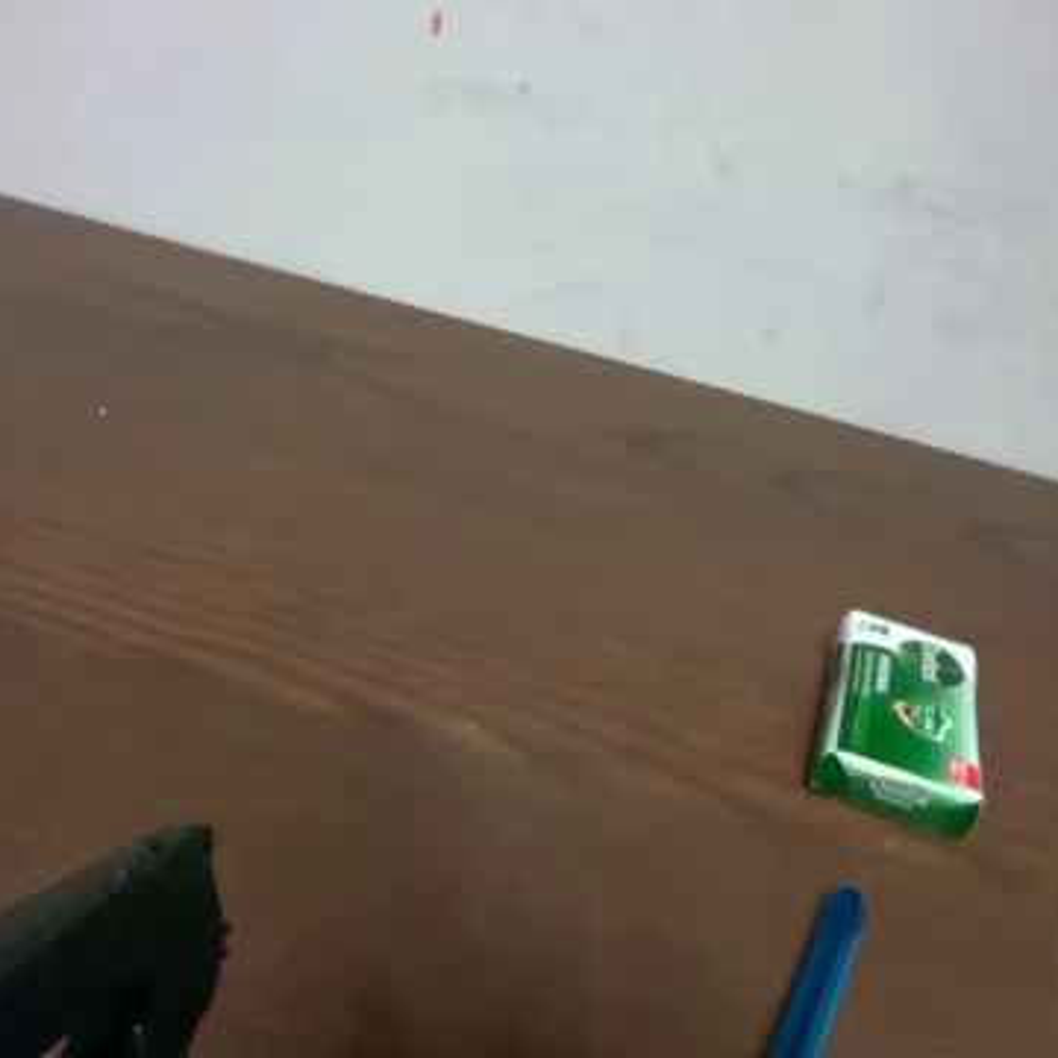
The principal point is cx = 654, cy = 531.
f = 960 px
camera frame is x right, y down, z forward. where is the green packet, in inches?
(3.2, 3.0, 13.0)
